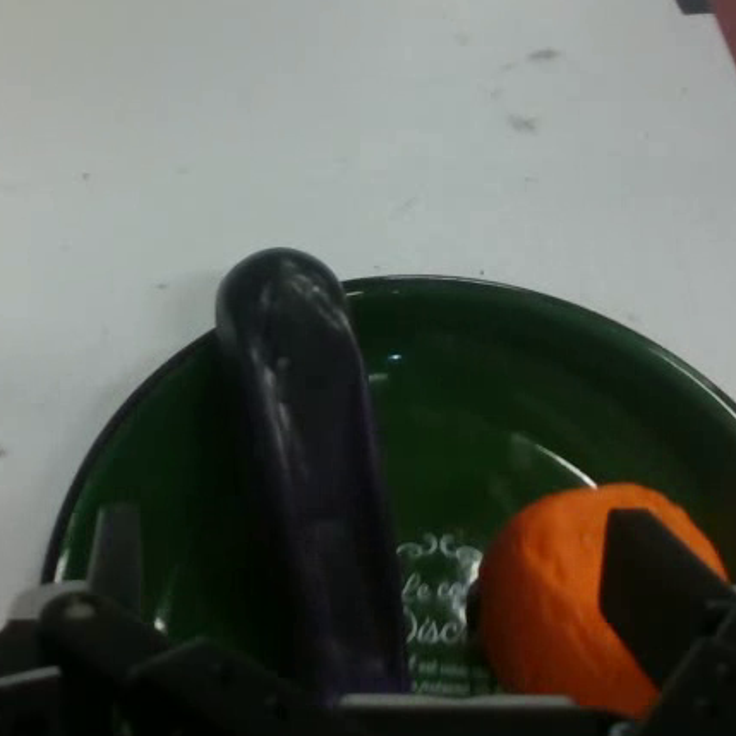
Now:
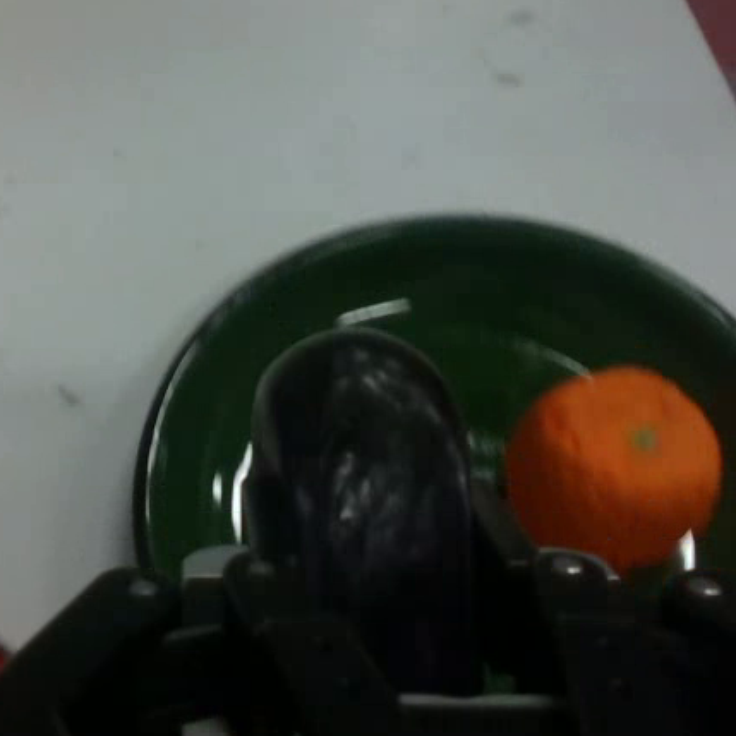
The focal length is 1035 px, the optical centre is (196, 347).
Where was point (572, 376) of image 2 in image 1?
[562, 480]
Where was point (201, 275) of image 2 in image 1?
[159, 320]
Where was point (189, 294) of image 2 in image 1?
[143, 340]
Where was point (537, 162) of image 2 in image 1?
[547, 222]
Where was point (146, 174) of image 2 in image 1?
[112, 199]
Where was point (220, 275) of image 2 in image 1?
[180, 322]
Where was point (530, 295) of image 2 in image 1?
[524, 379]
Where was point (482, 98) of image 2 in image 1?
[493, 144]
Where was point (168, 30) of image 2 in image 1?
[155, 40]
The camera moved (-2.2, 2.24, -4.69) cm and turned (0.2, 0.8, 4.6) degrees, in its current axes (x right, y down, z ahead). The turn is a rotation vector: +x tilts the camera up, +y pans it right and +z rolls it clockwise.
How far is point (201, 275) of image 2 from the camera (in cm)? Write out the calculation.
Same point in image 1: (159, 320)
Lens distortion: small
Without the rotation = (159, 320) rotated by (-0.2, -0.8, -4.6) degrees = (143, 327)
Disparity in x = 143 − 201 = -58 px
Pixels from centre = 143 − 196 = -53 px
Depth = (focal length × move right − pixels from centre × move ahead) / disparity = (1035 × (-2.2) − (-53) × (-4.69)) / (-58) = (-2277 − 248.57) / (-58) = -2525.57 / (-58) = 43.5 cm
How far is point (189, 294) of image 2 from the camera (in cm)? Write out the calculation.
Same point in image 1: (143, 340)
Lens distortion: small
Without the rotation = (143, 340) rotated by (-0.2, -0.8, -4.6) degrees = (128, 348)
Disparity in x = 128 − 189 = -61 px
Pixels from centre = 128 − 196 = -68 px
Depth = (focal length × move right − pixels from centre × move ahead) / disparity = (1035 × (-2.2) − (-68) × (-4.69)) / (-61) = (-2277 − 318.92) / (-61) = -2595.92 / (-61) = 42.6 cm
